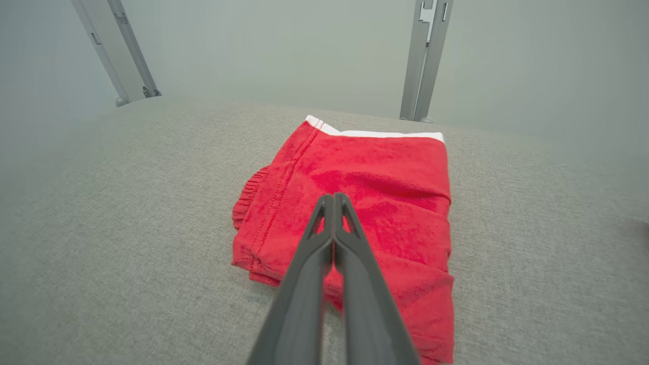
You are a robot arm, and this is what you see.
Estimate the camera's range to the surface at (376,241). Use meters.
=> 0.153 meters
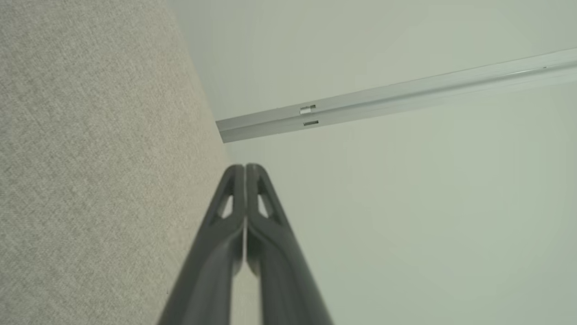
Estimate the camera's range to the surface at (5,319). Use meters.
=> 0.123 meters
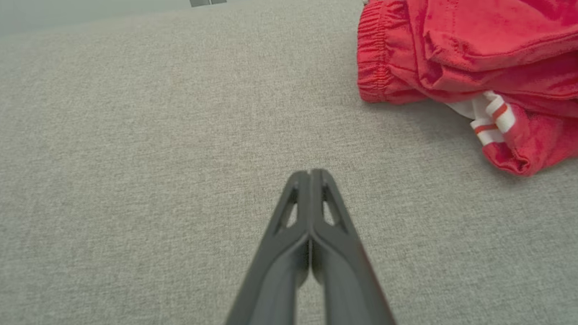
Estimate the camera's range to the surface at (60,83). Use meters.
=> 0.290 meters
